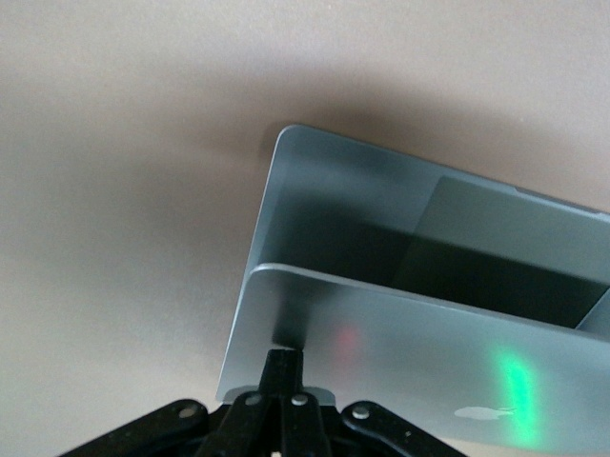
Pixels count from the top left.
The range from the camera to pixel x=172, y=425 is 0.103 metres.
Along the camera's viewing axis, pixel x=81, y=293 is 0.227 metres out.
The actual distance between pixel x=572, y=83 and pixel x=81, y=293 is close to 0.290 metres.
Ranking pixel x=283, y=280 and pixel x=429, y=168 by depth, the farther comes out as pixel x=429, y=168.
